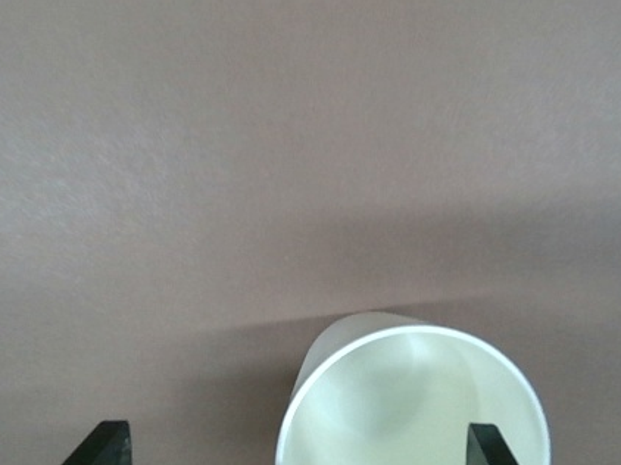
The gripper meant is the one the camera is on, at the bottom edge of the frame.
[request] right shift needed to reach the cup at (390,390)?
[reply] yep
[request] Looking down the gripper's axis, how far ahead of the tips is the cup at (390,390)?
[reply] Close to 74 millimetres.
